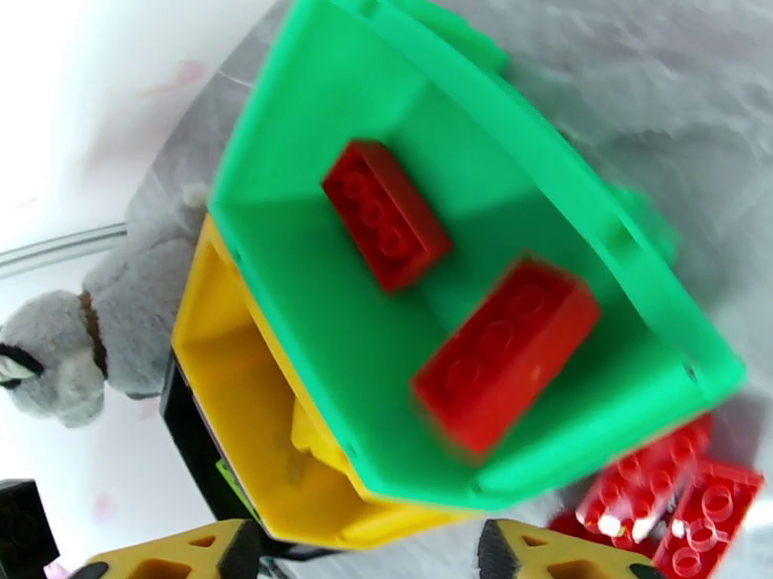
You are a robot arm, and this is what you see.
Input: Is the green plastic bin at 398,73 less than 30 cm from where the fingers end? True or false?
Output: True
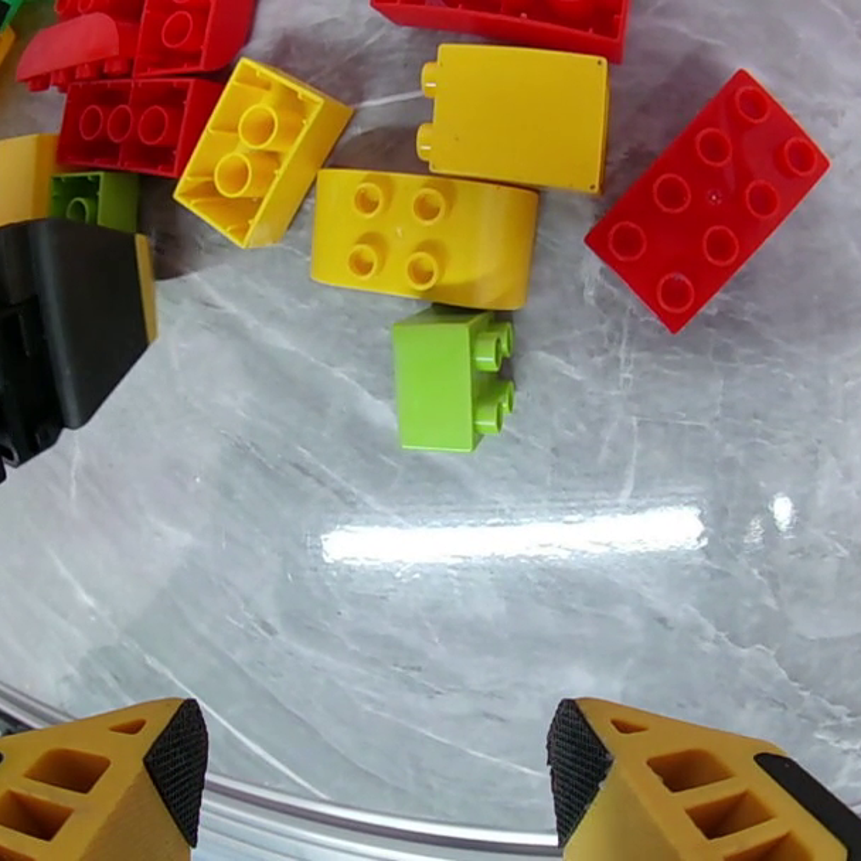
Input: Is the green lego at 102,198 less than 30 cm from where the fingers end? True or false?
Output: True
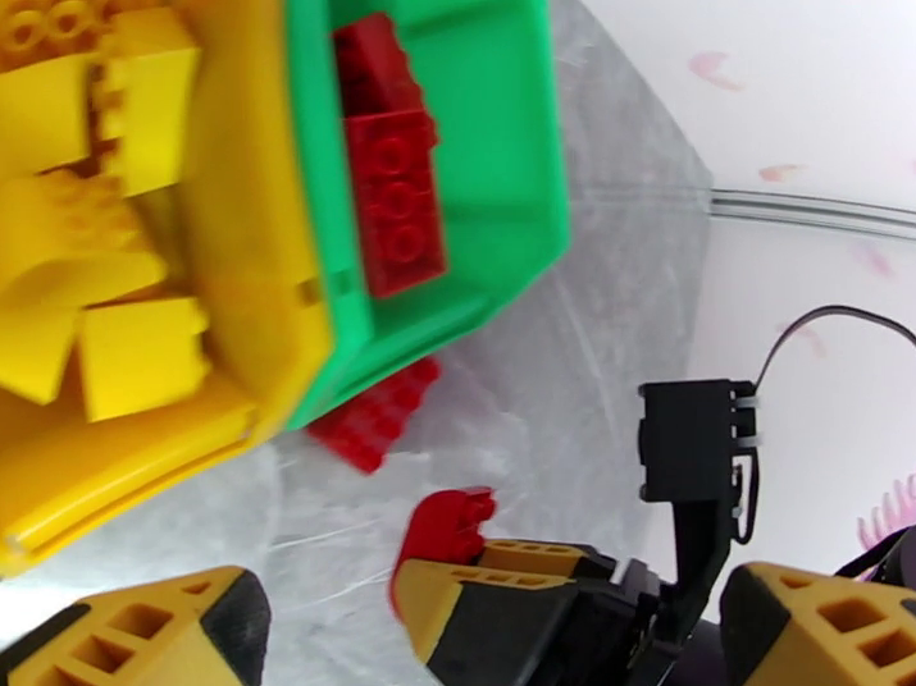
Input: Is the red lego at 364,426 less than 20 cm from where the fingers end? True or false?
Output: True
